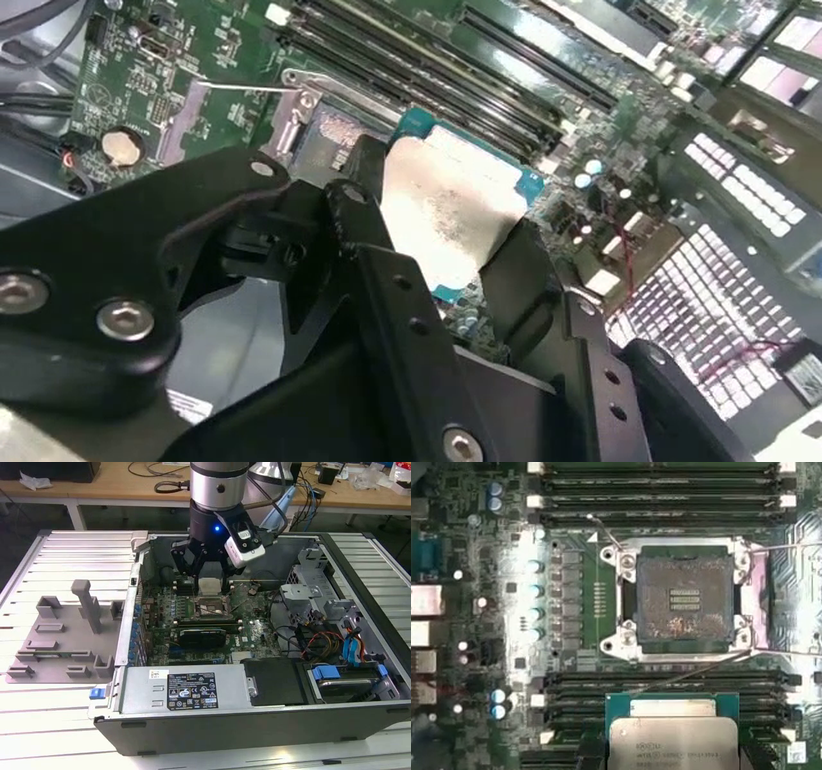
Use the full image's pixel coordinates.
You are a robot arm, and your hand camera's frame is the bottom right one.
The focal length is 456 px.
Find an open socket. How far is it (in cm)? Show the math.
Position in the image: (685, 598)
Opposite edges: (683, 538), (683, 661)
Span in pixels = 661 - 538 = 123 px
Real span ≈ 7.5 cm
Depth = focal length × real span / span in pixels = 456 × 7.5 / 123 = 27.8 cm
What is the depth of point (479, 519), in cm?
28.0
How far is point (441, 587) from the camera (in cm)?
25.1
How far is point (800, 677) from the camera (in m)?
0.263
